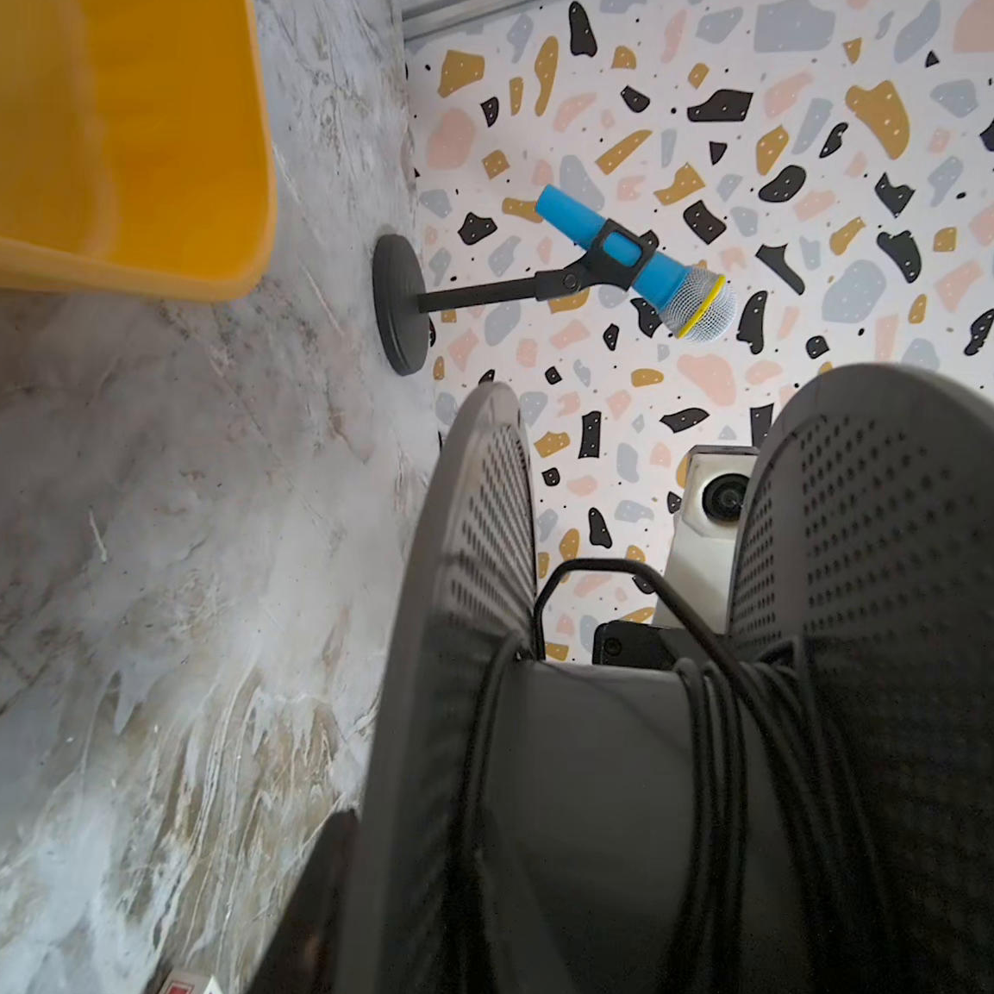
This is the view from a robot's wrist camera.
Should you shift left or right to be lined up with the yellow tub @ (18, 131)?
left
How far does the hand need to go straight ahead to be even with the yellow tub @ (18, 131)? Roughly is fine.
6 in
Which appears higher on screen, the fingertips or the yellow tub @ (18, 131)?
the yellow tub @ (18, 131)
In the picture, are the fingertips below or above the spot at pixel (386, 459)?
below
